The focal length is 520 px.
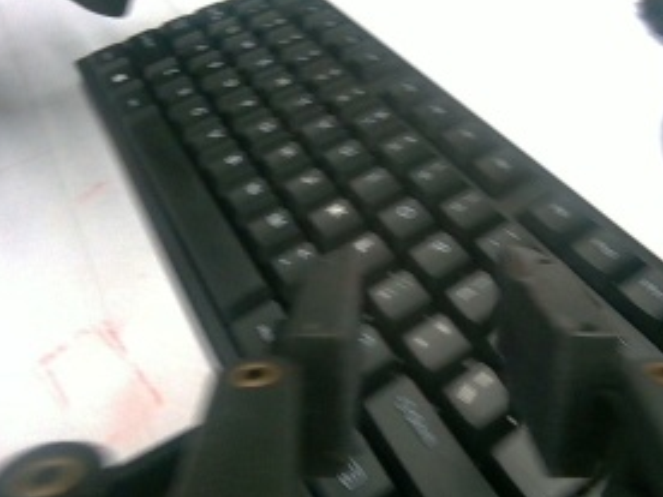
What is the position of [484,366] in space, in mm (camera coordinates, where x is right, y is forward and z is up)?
(41, 137, -32)

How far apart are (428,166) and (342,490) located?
0.111 m

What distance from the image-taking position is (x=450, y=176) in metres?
0.181

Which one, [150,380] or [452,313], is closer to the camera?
[452,313]

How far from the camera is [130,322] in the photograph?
7.44 inches

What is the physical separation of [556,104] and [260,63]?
5.36 inches

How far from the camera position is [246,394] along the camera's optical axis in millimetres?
66

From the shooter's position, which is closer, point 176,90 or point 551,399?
point 551,399

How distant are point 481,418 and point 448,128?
0.374 feet

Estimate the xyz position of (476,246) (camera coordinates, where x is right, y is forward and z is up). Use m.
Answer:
(0.046, 0.161, 0.001)

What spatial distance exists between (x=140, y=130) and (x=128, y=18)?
13.9 centimetres

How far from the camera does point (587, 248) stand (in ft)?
0.500

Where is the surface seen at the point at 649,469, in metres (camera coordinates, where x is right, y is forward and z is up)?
(0.037, 0.056, -0.026)

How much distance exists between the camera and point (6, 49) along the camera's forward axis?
32.0 cm

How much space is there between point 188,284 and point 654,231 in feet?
0.548

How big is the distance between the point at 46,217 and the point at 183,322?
0.088 metres

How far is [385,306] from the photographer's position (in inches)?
6.01

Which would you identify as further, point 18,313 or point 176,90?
point 176,90

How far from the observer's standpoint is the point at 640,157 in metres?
0.205

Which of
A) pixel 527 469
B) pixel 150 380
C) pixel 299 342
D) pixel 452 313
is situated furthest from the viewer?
pixel 150 380

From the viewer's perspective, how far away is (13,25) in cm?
33.8

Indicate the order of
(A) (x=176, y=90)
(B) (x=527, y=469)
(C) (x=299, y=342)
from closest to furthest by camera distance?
(C) (x=299, y=342)
(B) (x=527, y=469)
(A) (x=176, y=90)

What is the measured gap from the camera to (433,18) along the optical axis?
11.35 inches
